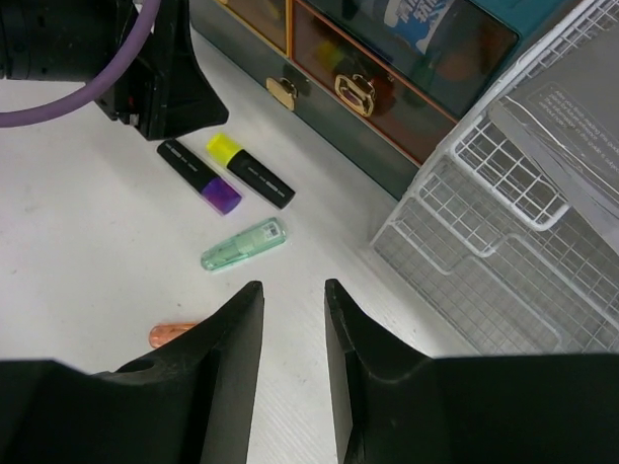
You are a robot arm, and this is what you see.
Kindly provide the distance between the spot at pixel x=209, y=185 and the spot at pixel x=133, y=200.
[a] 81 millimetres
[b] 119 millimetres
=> [a]
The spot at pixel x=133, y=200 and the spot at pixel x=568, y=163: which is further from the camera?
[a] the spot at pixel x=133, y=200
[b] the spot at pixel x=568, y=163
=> [a]
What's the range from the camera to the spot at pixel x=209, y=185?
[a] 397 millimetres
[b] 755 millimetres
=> [a]
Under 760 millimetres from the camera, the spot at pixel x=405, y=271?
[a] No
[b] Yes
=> [b]
